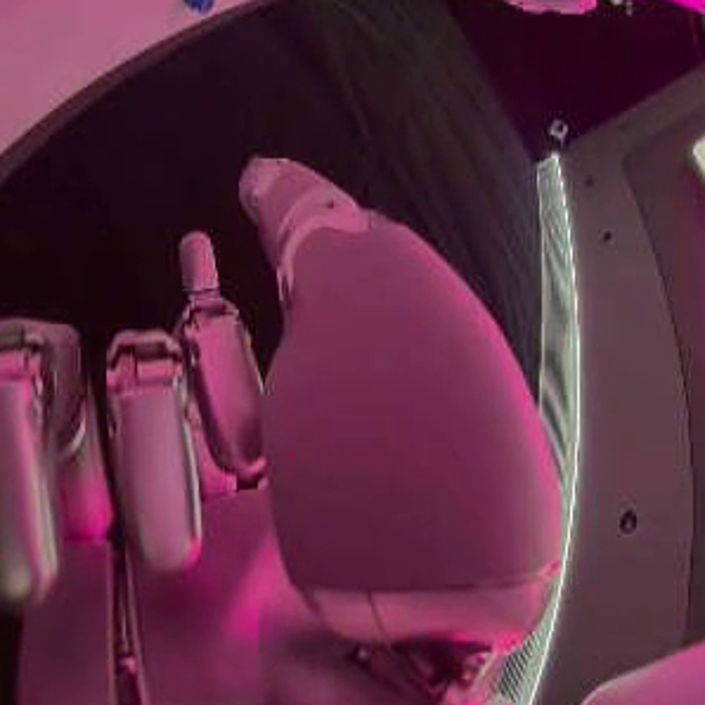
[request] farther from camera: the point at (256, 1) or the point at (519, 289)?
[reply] point at (519, 289)
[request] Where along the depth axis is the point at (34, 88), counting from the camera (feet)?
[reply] 0.3
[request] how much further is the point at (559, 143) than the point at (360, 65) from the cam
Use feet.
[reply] 4.5
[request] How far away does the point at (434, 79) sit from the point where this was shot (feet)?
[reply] 4.3
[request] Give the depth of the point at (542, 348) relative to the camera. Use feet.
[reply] 5.5
